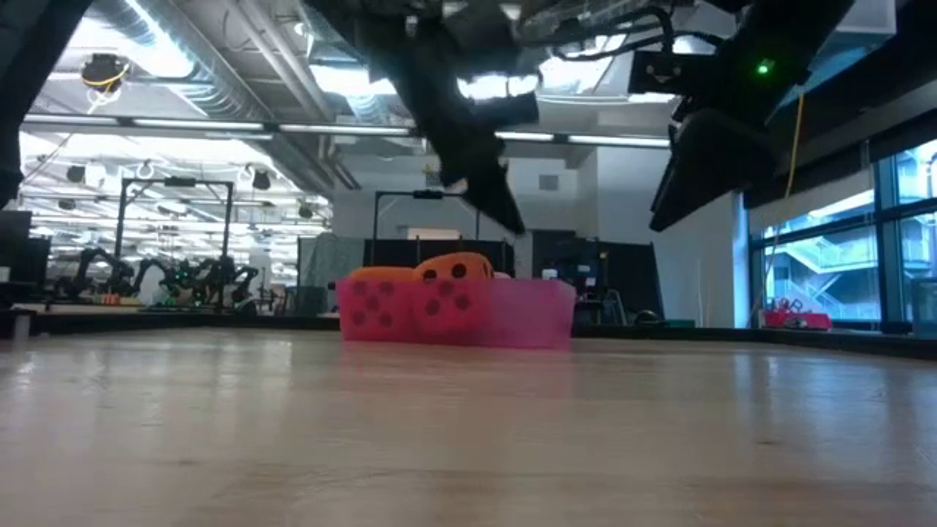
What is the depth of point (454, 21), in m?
0.469
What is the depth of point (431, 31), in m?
0.476
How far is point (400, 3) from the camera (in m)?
0.437
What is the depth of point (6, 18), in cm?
38.5
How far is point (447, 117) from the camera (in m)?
0.457
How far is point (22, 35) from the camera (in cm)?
38.7
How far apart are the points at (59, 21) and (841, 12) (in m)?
0.601
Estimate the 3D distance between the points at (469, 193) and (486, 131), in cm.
6.2
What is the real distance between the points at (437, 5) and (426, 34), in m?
0.035
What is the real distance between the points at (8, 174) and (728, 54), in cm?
57.8
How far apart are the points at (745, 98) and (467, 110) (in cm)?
23.6
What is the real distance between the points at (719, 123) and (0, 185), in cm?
55.5
